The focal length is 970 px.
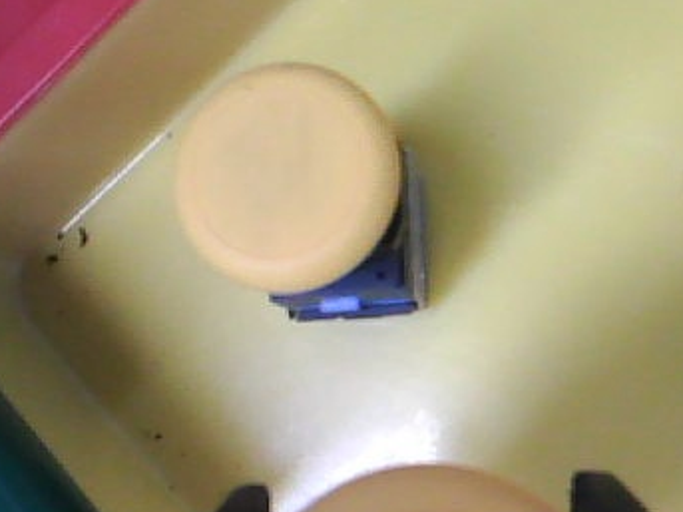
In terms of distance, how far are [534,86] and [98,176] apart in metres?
0.108

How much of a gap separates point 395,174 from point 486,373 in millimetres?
76

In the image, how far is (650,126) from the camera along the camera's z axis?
0.219m

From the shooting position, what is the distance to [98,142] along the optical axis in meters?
0.245

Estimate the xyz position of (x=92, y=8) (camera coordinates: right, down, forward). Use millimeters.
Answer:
(-54, -54, 222)

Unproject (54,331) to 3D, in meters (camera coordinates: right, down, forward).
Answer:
(-0.069, 0.018, 0.243)

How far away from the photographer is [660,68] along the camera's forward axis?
221mm

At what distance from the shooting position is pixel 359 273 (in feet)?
0.636

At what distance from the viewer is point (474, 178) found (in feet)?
0.743

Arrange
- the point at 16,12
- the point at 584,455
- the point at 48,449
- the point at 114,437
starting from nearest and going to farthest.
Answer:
the point at 48,449
the point at 584,455
the point at 114,437
the point at 16,12

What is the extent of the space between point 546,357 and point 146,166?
0.108m

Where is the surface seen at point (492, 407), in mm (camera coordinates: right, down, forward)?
(34, 34, 217)

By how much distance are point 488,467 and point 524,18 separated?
105mm

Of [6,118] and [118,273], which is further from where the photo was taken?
[118,273]

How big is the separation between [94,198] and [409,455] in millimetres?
100

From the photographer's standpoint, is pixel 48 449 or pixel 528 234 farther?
pixel 528 234

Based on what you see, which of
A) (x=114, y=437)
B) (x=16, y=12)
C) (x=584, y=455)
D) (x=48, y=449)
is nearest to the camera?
(x=48, y=449)

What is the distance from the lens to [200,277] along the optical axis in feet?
0.784

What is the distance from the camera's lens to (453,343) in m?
0.221

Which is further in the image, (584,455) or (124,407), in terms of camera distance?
(124,407)

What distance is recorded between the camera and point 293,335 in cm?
23.1

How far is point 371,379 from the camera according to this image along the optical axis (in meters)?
0.224

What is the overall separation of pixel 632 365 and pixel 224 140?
0.106m
